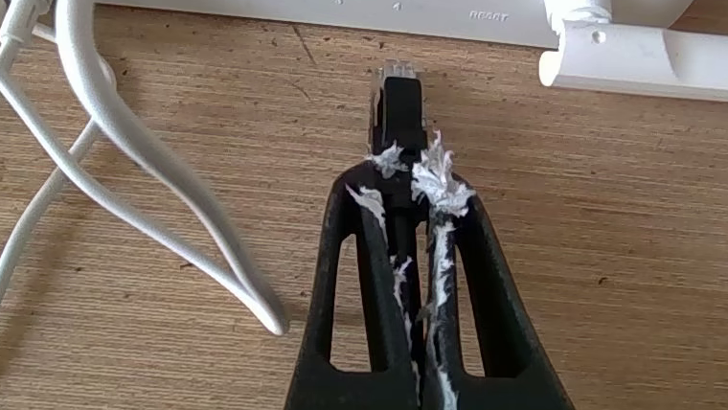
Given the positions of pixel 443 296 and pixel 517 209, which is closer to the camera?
pixel 443 296

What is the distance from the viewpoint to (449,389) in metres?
0.08

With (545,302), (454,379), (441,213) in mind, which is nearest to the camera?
(454,379)

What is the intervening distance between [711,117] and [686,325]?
0.176 feet

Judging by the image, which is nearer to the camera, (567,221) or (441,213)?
(441,213)

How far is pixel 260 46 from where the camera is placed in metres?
0.15

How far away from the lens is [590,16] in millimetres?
129

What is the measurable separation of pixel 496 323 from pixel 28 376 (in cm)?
8.8

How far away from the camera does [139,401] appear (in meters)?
0.12

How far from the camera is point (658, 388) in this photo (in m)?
0.12

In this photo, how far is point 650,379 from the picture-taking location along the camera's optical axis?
12.6 cm

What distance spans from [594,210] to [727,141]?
0.04 metres

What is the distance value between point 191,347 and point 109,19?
8.4 centimetres

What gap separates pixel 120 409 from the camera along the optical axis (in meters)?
0.12

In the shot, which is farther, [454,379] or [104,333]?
[104,333]

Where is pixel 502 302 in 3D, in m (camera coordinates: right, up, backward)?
(0.021, -0.015, -0.094)

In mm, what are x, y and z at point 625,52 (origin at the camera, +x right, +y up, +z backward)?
(52, 30, -124)

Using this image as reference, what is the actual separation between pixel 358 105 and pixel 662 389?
8.9 centimetres

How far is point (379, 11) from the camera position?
0.15 m

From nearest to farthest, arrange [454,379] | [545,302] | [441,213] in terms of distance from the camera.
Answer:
[454,379] → [441,213] → [545,302]

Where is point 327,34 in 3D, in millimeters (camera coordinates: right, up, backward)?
(-9, 42, -153)

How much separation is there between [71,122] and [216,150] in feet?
0.11

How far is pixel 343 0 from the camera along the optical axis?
0.476 feet
